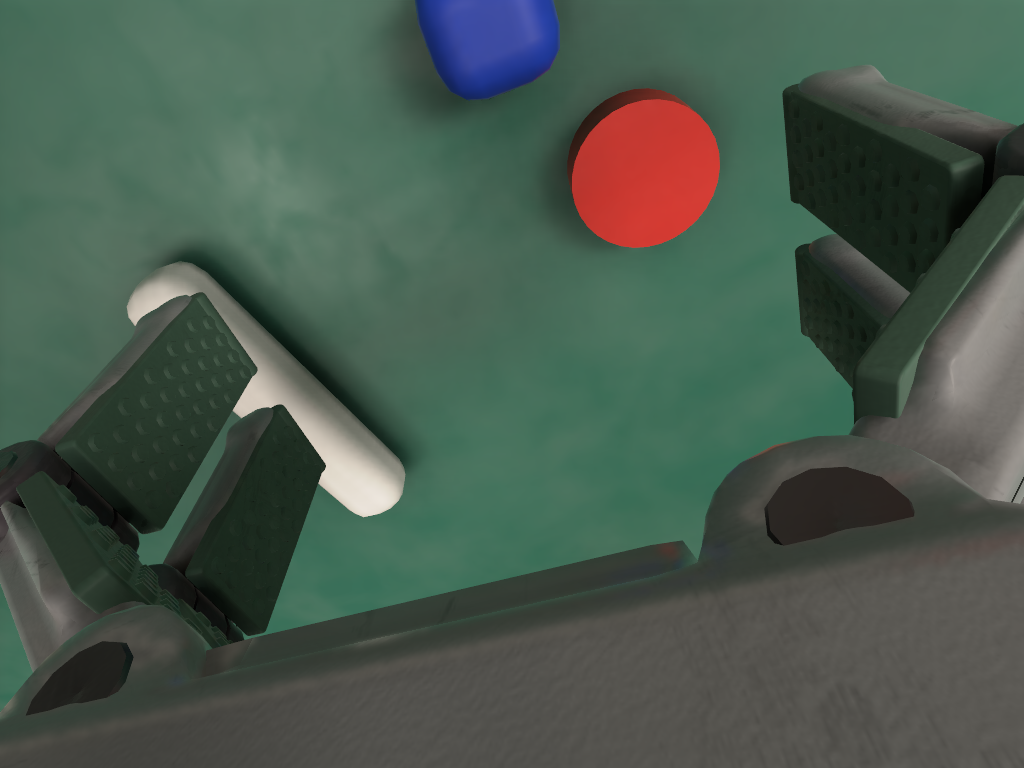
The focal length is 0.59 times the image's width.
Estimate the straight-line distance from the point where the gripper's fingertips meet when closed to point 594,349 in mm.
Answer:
126

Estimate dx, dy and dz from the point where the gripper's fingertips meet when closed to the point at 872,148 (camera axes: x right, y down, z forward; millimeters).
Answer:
(47, -15, -48)

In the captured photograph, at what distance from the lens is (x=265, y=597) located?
11.8cm

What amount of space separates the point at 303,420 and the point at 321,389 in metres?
0.02

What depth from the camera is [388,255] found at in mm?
225

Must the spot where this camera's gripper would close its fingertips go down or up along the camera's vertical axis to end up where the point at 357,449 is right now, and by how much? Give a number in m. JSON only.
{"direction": "down", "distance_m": 0.042}

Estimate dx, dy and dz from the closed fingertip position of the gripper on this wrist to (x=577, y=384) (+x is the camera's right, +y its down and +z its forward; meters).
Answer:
(0.027, 0.015, 0.132)

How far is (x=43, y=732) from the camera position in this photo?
0.142ft

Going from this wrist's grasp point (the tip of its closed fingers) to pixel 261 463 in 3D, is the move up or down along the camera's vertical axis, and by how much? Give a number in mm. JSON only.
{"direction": "down", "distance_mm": 31}

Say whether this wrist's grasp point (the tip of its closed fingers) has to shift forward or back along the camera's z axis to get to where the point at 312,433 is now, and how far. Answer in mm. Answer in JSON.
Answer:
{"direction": "forward", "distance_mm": 110}

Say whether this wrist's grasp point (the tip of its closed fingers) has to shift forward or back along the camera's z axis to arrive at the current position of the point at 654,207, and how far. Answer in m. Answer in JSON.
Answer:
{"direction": "forward", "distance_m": 0.072}

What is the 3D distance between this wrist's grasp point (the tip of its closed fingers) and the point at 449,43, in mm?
78

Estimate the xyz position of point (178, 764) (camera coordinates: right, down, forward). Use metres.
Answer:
(-0.020, 0.023, 0.037)

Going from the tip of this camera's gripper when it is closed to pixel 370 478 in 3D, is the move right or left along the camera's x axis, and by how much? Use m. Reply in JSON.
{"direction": "left", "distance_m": 0.058}

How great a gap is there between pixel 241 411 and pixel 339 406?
0.04 m

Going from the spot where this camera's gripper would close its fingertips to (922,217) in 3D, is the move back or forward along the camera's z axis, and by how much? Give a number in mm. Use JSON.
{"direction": "back", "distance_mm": 53}

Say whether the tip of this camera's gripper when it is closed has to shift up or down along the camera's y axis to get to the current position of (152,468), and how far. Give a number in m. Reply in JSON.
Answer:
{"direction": "down", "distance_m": 0.029}

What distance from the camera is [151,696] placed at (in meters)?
0.04

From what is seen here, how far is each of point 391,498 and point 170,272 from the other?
0.12m

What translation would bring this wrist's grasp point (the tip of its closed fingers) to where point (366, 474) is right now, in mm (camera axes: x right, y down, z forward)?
(-59, 52, 125)
